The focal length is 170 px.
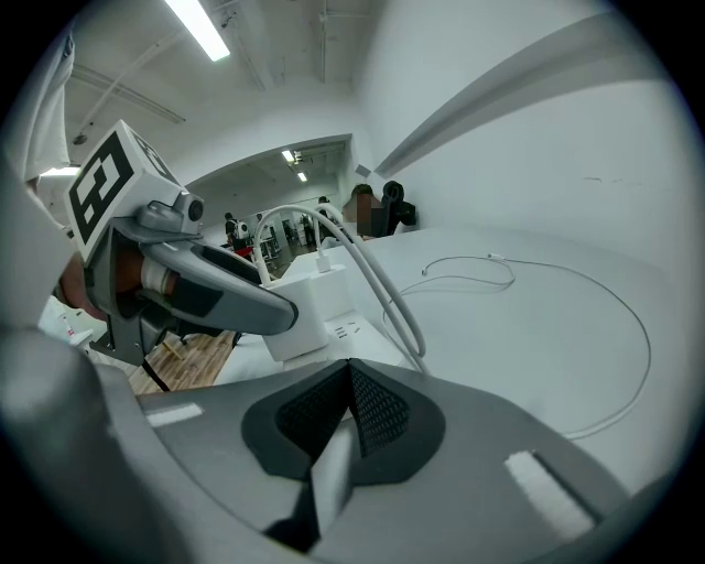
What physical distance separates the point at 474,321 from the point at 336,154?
5.56 m

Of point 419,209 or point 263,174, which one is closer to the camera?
point 419,209

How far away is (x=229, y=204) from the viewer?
421.8 cm

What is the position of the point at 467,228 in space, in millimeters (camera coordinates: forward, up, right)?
(728, 253, 585)

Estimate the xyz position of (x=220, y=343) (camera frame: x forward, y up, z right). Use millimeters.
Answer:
(1496, -735, -1489)

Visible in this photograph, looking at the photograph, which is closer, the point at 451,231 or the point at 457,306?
the point at 457,306

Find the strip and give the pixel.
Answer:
[343,331]

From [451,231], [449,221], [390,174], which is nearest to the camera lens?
[451,231]

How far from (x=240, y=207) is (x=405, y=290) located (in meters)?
5.89

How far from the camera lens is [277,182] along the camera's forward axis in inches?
171.12

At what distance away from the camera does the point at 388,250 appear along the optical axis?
575 millimetres

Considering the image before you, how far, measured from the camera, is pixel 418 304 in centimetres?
23.2

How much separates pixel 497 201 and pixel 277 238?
5.33 meters

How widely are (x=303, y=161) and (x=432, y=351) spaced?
5687 millimetres

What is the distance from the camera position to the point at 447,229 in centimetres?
77.9

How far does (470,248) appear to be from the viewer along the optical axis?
427 millimetres

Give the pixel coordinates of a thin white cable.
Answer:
(649, 347)

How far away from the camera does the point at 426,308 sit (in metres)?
0.22

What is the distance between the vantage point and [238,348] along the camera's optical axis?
0.21 meters
